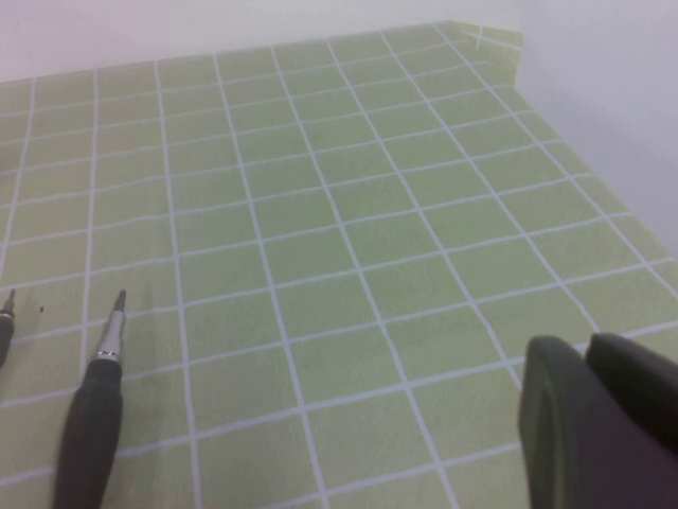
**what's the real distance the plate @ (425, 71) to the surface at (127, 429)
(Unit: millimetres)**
No plate in this image.

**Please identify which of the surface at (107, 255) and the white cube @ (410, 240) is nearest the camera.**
Not in view.

